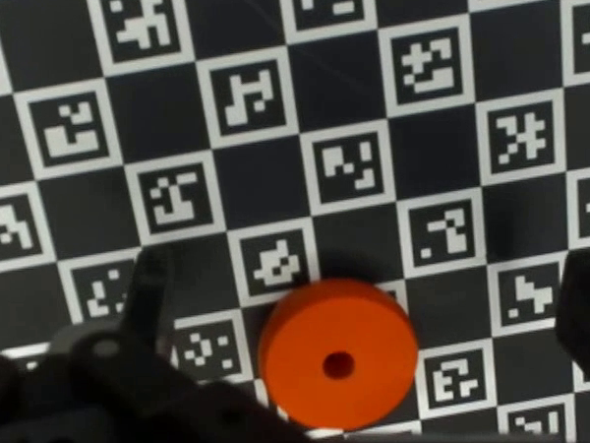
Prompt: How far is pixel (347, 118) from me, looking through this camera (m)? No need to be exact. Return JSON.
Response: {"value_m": 0.16}

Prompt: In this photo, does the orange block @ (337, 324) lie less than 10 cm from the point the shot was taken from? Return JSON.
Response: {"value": false}

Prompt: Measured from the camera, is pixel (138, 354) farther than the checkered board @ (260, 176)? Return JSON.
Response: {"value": false}

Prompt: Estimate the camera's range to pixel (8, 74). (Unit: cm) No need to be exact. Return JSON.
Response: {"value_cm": 15}

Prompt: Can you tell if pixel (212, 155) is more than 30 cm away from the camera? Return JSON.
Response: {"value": false}

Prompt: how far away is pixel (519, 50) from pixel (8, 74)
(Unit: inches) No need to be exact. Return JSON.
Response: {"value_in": 4}

